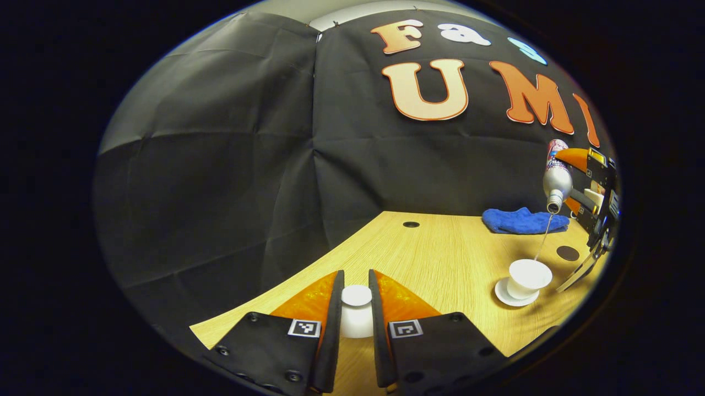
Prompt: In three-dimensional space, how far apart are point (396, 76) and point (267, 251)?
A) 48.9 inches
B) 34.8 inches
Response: B

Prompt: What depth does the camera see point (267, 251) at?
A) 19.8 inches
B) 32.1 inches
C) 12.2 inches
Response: A

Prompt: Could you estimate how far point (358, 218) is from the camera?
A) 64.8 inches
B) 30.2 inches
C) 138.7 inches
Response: B

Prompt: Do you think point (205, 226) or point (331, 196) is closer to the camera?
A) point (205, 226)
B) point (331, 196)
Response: A

